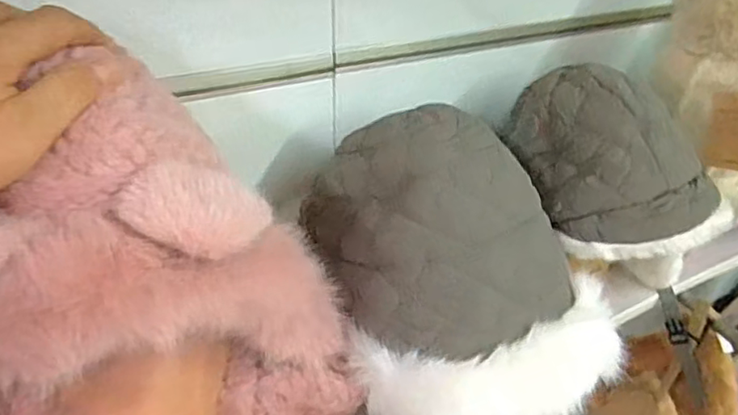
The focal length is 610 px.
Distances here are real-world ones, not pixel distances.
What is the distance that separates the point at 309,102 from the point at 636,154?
11.48 inches

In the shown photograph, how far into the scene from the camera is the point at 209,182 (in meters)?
0.35

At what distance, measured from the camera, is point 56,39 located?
1.154ft

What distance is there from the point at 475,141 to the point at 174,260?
0.770ft

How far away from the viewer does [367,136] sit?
478mm

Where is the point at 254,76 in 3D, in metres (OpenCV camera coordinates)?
(-0.099, -0.115, 0.543)

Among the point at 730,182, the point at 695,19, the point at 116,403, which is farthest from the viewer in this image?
the point at 730,182

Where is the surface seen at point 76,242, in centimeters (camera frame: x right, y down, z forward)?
(-13.8, 1.6, 31.0)

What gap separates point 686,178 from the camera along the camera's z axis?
1.697ft

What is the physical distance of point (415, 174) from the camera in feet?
1.45

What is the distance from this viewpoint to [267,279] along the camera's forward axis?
1.174ft

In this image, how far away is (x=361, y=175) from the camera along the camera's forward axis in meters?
0.47

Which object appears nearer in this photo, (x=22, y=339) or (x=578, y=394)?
(x=22, y=339)

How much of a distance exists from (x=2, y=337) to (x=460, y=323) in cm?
26.5

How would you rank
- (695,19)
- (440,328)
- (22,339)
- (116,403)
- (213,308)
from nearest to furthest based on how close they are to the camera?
(22,339)
(213,308)
(116,403)
(440,328)
(695,19)

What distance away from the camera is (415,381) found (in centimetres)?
44.0

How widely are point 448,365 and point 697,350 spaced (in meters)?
0.40

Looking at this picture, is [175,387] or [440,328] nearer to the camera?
[175,387]

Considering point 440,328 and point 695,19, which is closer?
point 440,328

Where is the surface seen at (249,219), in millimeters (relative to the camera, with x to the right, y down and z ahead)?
(-65, 6, 345)

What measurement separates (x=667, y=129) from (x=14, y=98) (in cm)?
48.6

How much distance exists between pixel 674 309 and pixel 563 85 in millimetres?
305

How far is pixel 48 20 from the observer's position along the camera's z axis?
13.83 inches
